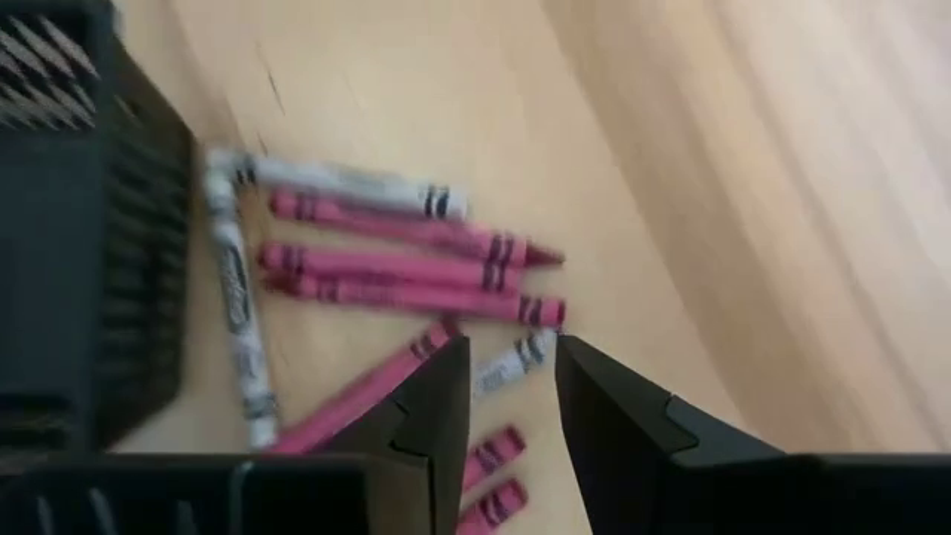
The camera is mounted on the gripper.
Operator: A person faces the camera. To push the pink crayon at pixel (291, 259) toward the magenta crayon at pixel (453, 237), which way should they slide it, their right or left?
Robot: left
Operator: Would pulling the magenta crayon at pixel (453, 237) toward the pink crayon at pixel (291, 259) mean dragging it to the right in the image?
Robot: no
